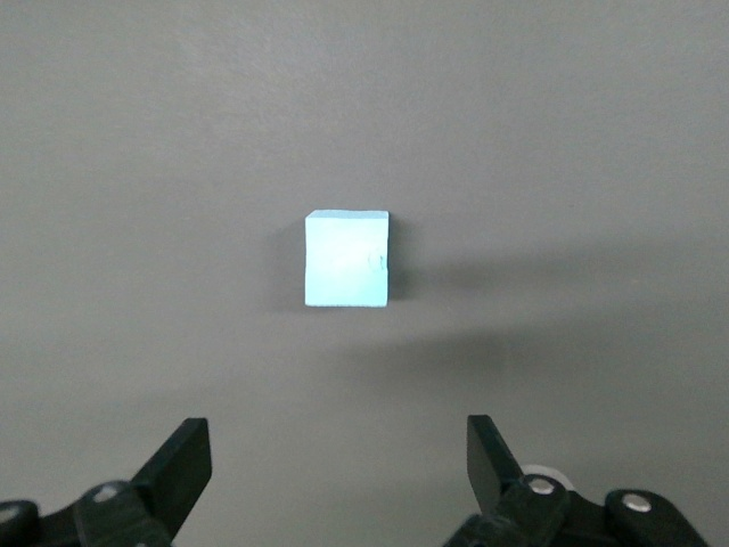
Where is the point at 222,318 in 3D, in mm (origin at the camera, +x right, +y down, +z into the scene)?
(-125, 34, 379)

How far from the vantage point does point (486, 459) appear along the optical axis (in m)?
0.12

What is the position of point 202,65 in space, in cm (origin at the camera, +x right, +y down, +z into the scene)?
(-12.7, -16.3, 33.5)

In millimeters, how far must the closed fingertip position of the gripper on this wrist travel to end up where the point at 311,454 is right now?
265

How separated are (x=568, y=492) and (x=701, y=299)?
348mm

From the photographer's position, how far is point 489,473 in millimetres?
122

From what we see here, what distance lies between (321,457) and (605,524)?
13.42 inches

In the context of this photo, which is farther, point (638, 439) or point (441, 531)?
point (441, 531)

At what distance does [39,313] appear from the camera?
1.253 feet

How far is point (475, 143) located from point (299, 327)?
20.8 centimetres

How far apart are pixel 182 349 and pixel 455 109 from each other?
0.30 m

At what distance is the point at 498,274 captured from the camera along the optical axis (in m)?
0.36

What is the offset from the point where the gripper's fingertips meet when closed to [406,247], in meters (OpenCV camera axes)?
(0.041, -0.087, 0.197)

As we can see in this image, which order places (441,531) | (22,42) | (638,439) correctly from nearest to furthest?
(22,42), (638,439), (441,531)

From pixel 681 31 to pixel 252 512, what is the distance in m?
0.54

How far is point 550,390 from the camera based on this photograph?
0.39 metres

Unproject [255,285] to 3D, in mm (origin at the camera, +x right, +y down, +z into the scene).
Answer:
(-95, 6, 372)

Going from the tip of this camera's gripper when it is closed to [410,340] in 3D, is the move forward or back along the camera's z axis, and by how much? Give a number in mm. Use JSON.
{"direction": "forward", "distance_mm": 215}

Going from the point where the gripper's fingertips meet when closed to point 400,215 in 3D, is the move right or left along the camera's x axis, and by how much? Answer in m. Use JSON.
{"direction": "right", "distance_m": 0.036}

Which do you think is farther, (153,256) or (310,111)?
(153,256)

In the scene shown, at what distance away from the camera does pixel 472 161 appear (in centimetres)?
34.5

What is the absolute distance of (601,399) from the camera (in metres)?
0.39

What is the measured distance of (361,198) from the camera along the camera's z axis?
1.161 ft

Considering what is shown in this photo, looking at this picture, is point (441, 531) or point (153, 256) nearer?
point (153, 256)

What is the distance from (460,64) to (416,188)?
0.319 feet

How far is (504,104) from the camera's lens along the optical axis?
33.5cm

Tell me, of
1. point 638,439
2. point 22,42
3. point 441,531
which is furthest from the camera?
point 441,531
